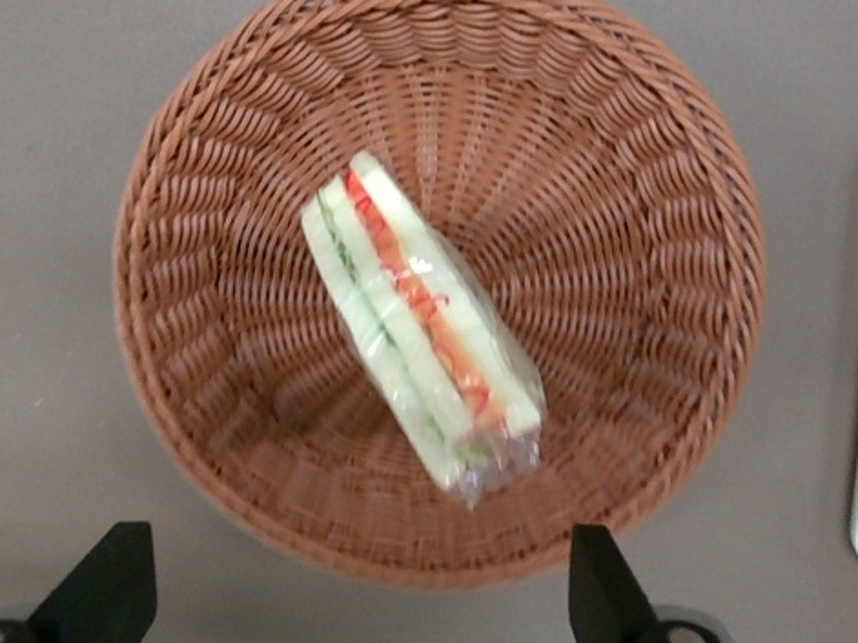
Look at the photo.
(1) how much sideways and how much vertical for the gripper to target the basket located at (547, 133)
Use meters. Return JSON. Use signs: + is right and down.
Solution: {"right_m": 0.074, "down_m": -0.105}
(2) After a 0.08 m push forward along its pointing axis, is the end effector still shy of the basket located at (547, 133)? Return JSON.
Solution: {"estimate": true}
